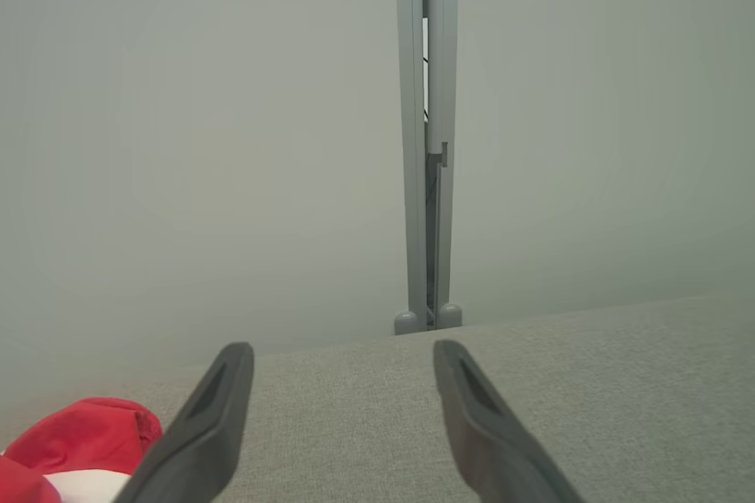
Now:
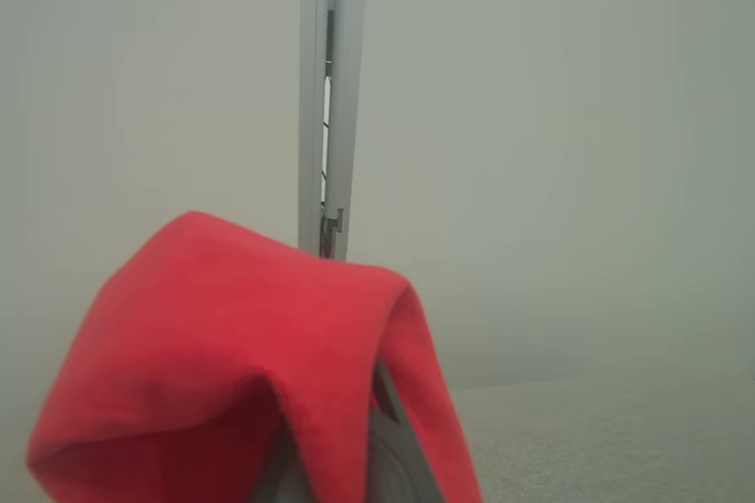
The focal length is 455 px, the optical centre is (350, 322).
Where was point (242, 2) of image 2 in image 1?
out of view
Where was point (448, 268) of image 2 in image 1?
[560, 194]
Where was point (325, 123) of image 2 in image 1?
[425, 58]
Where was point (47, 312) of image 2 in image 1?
[188, 271]
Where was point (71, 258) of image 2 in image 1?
[204, 219]
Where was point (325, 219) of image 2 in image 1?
[429, 155]
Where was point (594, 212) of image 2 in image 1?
[725, 115]
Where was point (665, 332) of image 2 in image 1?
out of view
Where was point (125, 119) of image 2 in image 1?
[240, 83]
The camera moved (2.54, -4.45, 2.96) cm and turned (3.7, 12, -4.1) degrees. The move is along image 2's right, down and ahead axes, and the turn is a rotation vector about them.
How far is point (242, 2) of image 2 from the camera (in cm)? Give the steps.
Match in image 1: out of view, so can't triangulate
Depth by eye ≈ 50.1 cm
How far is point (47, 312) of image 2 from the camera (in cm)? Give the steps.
Match in image 1: (188, 271)
Lens distortion: small
With the camera's turn undone = (188, 271) rotated by (-3.7, -12, 4.1) degrees = (75, 281)
Disparity in y = 281 - 312 = -31 px
Pixels from centre = 281 - 322 = -41 px
Depth = (focal length × move down - pixels from centre × move ahead) / disparity = (455 × (-4.45) - (-41) × 2.96) / (-31) = (-2024.75 - (-121.36)) / (-31) = -1903.39 / (-31) = 61.4 cm
